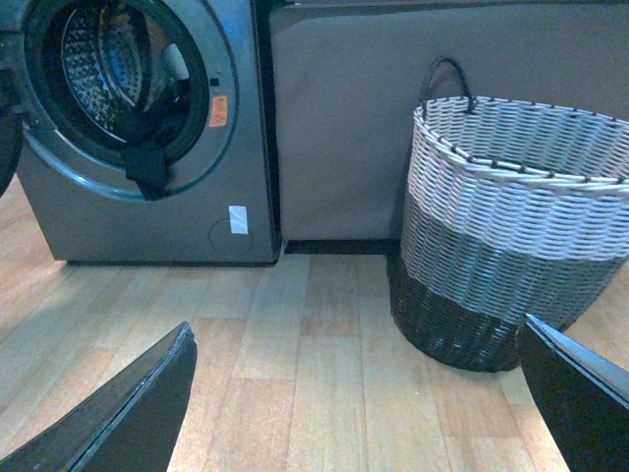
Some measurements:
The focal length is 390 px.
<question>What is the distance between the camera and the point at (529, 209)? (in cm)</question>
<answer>55.7</answer>
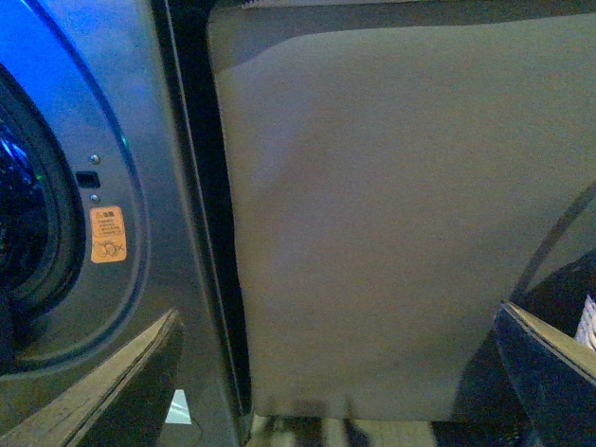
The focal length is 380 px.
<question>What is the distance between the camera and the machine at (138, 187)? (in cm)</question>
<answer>32.4</answer>
